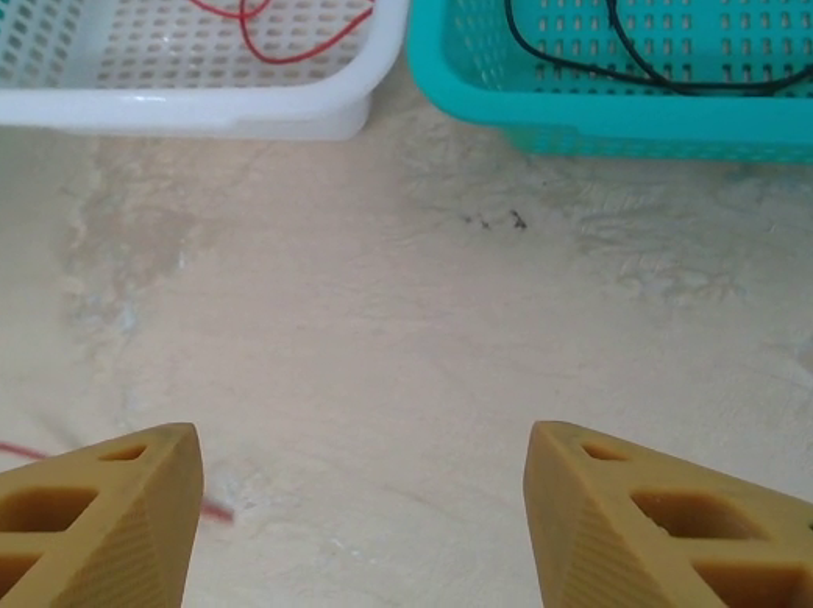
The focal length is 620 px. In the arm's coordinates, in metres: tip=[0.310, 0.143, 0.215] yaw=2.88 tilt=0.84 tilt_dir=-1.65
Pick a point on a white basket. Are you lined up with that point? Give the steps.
White basket: at (14, 19)
Going straight down, the gripper lands at: (456, 457)
Offset right in the picture ≈ -0.239 m
Offset up in the picture ≈ 0.235 m
Picture right, in the arm's axes = (cos(yaw), sin(yaw)) = (cos(2.88), sin(2.88)) = (-0.966, 0.259)
Picture up, in the arm's axes = (-sin(yaw), cos(yaw)) = (-0.259, -0.966)
Move = offset right × picture right + offset up × picture up = -0.239 × (-0.966, 0.259) + 0.235 × (-0.259, -0.966) = (0.170, -0.289) m
Target = tip + move = (0.310, 0.143) + (0.170, -0.289) = (0.480, -0.146) m
Length of the move = √(0.170² + (-0.289)²) = 0.335 m
Lined up (within 0.02 m)? 0.335 ≥ 0.02, so no
